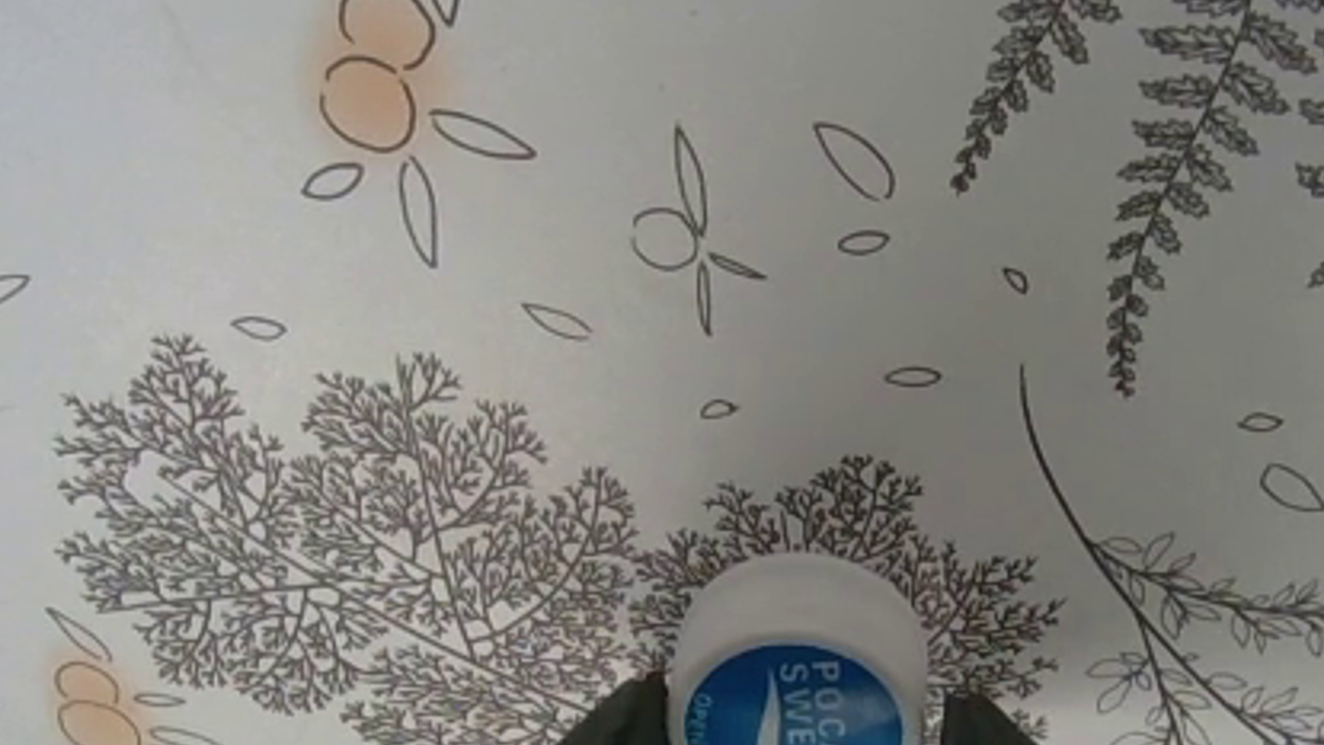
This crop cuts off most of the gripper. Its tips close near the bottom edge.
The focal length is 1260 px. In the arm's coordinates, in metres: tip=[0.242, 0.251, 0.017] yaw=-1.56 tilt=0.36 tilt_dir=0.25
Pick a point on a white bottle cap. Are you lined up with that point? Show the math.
White bottle cap: pixel (801, 650)
Going straight down, the gripper lands at: (803, 713)
Gap right in the picture ≈ 0.000 m
Gap up in the picture ≈ 0.013 m
Picture right, in the arm's axes = (cos(yaw), sin(yaw)) = (cos(-1.56), sin(-1.56)) = (0.011, -1.000)
Picture up, in the arm's axes = (-sin(yaw), cos(yaw)) = (1.000, 0.011)
Move = gap right × picture right + gap up × picture up = 0.000 × (0.011, -1.000) + 0.013 × (1.000, 0.011) = (0.013, 0.000) m
Goal = tip + move = (0.242, 0.251) + (0.013, 0.000) = (0.255, 0.251) m
Length of the move = √(0.013² + 0.000²) = 0.013 m
Lined up (within 0.02 m)? 0.013 < 0.02, so yes
